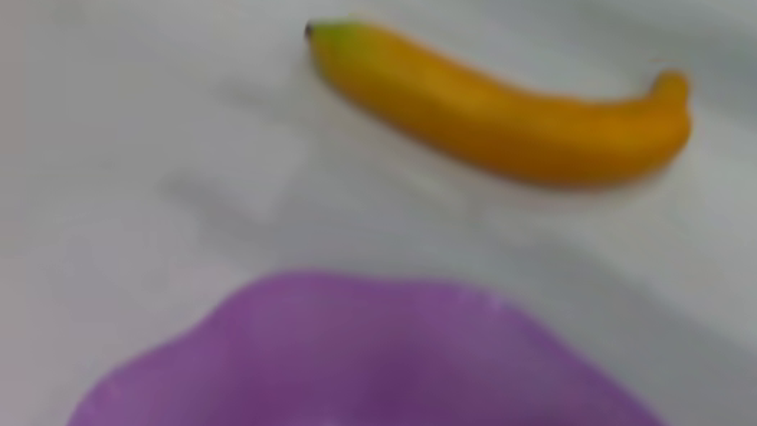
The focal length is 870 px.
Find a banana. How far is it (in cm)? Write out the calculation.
Position in the image: (504, 110)
Opposite edges: (328, 84), (687, 140)
Size in pixels = √((687 − 328)² + (140 − 84)²) = 363 px
True size ≈ 16.4 cm
Depth = focal length × true size / size in pixels = 870 × 16.4 / 363 = 39.3 cm
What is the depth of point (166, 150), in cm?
39.2
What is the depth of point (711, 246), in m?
0.388
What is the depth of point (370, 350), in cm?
31.3
